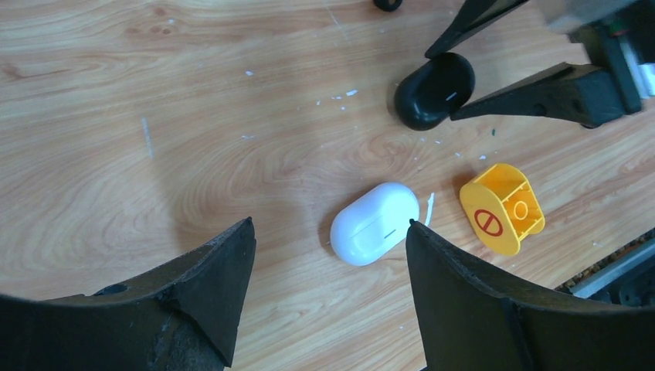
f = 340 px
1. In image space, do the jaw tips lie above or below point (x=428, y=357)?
In the image, the jaw tips are above point (x=428, y=357).
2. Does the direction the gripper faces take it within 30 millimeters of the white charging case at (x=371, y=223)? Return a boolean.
False
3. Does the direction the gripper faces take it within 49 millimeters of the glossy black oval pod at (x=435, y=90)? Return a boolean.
False
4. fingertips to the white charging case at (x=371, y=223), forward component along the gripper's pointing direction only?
Still 3.5 centimeters.
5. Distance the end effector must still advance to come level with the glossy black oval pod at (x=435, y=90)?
Estimated 10.9 centimeters.
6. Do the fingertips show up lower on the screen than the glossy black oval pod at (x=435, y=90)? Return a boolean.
True.
